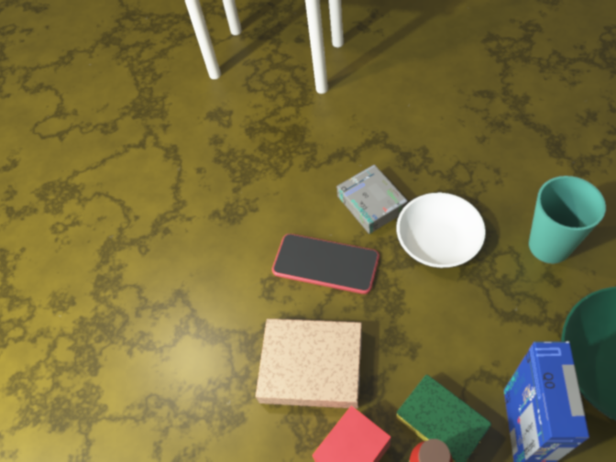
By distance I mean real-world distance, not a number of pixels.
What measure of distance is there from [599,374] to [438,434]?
220 millimetres

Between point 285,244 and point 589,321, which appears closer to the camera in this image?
point 589,321

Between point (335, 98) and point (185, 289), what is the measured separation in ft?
1.361

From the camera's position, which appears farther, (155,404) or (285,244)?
(285,244)

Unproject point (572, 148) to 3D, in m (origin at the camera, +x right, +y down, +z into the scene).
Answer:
(0.416, -0.129, 0.897)

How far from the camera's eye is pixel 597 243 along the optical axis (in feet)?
2.646

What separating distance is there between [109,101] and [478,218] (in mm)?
668

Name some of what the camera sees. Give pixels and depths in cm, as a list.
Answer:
- bowl (440,230): 83.9 cm
- cup (566,210): 78.4 cm
- phone (326,263): 82.5 cm
- sponge (443,418): 68.0 cm

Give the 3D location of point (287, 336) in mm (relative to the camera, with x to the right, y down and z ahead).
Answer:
(-26, 135, 750)

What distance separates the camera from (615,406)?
0.679 m

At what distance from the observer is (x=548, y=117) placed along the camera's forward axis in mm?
935

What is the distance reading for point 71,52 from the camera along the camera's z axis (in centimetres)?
112.9

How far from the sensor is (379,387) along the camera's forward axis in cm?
73.3

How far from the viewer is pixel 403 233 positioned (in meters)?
0.827

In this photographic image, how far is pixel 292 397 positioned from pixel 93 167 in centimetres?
52.2

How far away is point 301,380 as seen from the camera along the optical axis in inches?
28.27

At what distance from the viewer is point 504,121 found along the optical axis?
0.940 m
